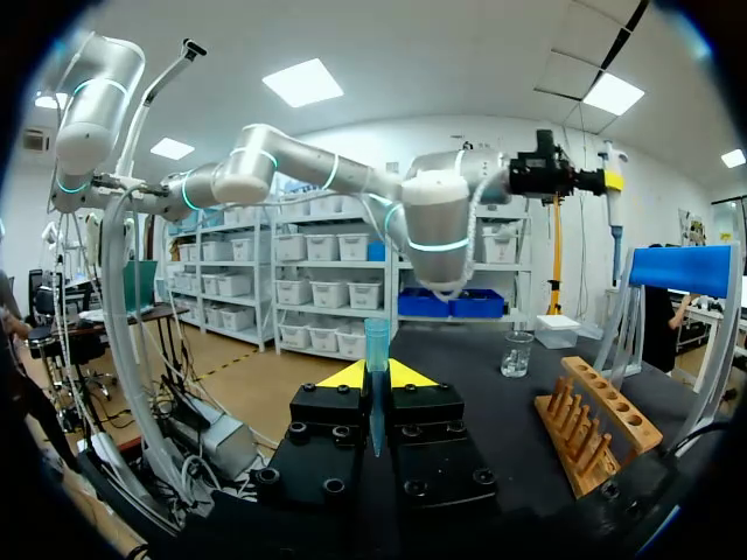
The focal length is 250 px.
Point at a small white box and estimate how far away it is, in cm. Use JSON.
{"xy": [322, 247], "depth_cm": 215.5}
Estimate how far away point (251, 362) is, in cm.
204.2
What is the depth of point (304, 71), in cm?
153.4
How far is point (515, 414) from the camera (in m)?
0.29
